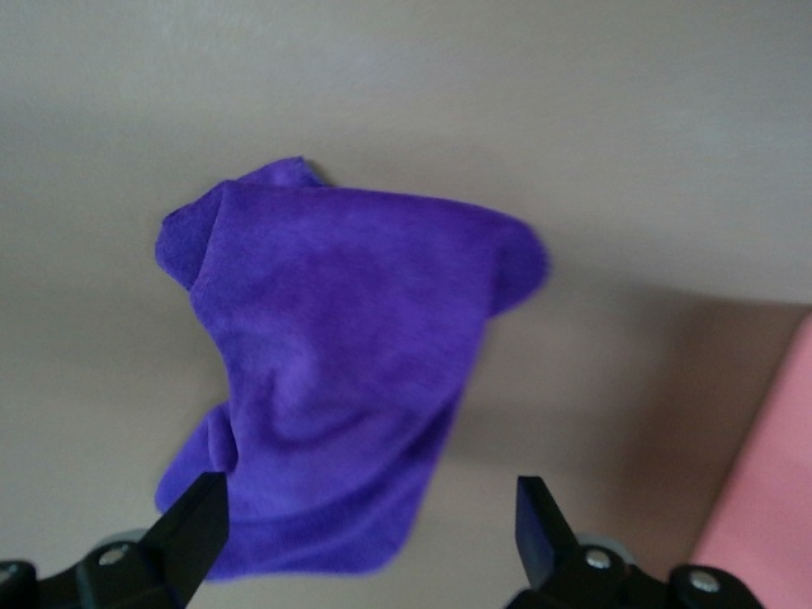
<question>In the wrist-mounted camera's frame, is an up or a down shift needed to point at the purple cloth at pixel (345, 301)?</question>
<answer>Up.</answer>
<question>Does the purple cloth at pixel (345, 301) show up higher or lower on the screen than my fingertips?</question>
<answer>Higher.</answer>
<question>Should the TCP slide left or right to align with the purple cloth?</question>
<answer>Left.</answer>
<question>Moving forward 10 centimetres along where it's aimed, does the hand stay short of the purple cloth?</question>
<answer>No.</answer>
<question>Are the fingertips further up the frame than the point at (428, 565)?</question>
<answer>Yes.</answer>
